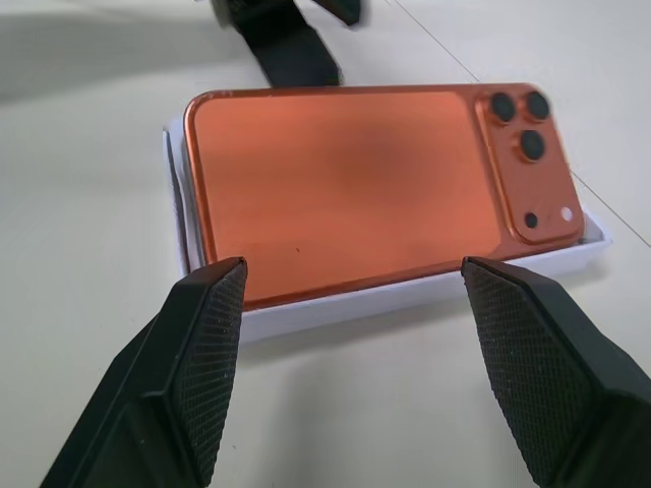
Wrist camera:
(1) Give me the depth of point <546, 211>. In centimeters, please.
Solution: I'd say 16.9 centimeters.
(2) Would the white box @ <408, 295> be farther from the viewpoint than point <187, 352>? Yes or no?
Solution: Yes.
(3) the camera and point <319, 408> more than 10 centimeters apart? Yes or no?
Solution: Yes.
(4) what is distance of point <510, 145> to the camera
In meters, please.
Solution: Somewhere near 0.171 meters.
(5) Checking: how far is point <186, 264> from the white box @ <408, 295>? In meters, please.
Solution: ~0.080 meters
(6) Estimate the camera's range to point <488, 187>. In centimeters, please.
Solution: Approximately 16.4 centimeters.
